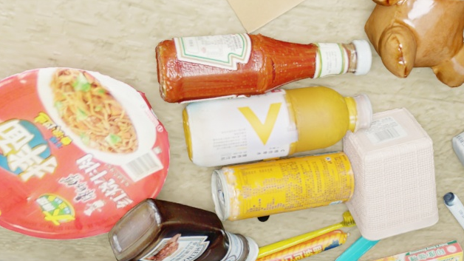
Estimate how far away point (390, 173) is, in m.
0.70
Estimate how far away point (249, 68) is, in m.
0.62
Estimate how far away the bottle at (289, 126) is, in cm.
68.5
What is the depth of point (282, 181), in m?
0.69
